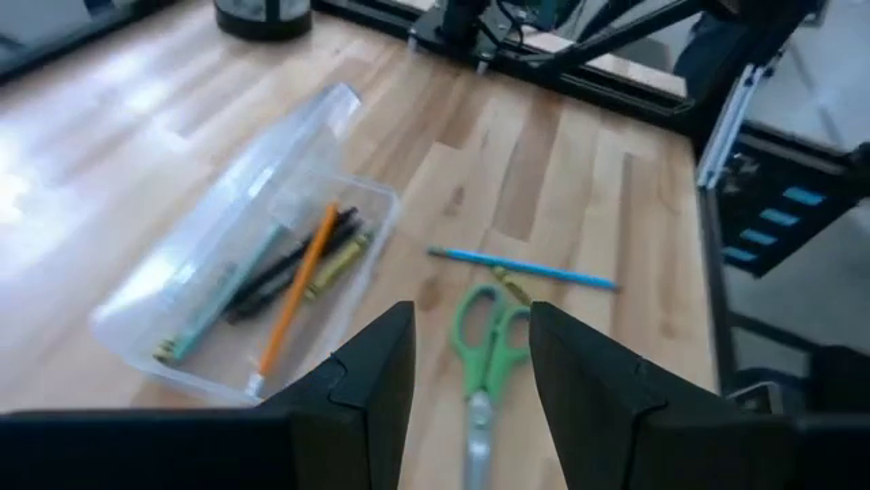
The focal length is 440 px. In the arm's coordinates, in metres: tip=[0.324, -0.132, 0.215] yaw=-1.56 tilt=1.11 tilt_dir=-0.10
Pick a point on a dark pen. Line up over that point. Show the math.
Dark pen: at (279, 267)
Going straight down, the gripper lands: below the image
Gap right in the image ≈ -0.098 m
Gap up in the image ≈ 0.169 m
Image right, in the arm's axes = (cos(yaw), sin(yaw)) = (cos(-1.56), sin(-1.56)) = (0.011, -1.000)
Image up, in the arm's axes = (-sin(yaw), cos(yaw)) = (1.000, 0.011)
Move = gap right · image right + gap up · image up = -0.098 · (0.011, -1.000) + 0.169 · (1.000, 0.011) = (0.168, 0.100) m
New position = tip + move = (0.324, -0.132) + (0.168, 0.100) = (0.492, -0.032) m
Length of the move = √(0.168² + 0.100²) = 0.196 m
Lined up to begin with (within 0.02 m)? 0.196 ≥ 0.02, so no
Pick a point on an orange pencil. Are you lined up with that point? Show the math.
Orange pencil: at (295, 291)
Going straight down, the gripper lands: below the image
Gap right in the image ≈ -0.079 m
Gap up in the image ≈ 0.144 m
Image right, in the arm's axes = (cos(yaw), sin(yaw)) = (cos(-1.56), sin(-1.56)) = (0.011, -1.000)
Image up, in the arm's axes = (-sin(yaw), cos(yaw)) = (1.000, 0.011)
Move = gap right · image right + gap up · image up = -0.079 · (0.011, -1.000) + 0.144 · (1.000, 0.011) = (0.143, 0.081) m
New position = tip + move = (0.324, -0.132) + (0.143, 0.081) = (0.467, -0.051) m
Length of the move = √(0.143² + 0.081²) = 0.164 m
Lined up (within 0.02 m)? 0.164 ≥ 0.02, so no
